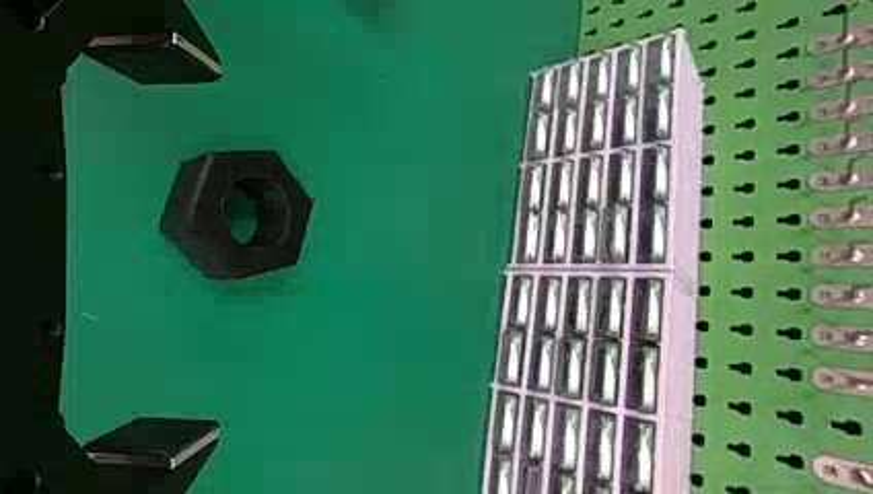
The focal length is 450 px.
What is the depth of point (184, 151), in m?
0.32
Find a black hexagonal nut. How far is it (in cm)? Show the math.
Location: (250, 171)
Edge pixels: (236, 153), (236, 278)
Span in the image = 278 − 153 = 125 px
True span ≈ 8.5 cm
Depth = focal length × true span ÷ span in the image = 450 × 8.5 ÷ 125 = 30.6 cm
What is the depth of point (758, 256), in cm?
58.7
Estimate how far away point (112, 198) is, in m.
0.29
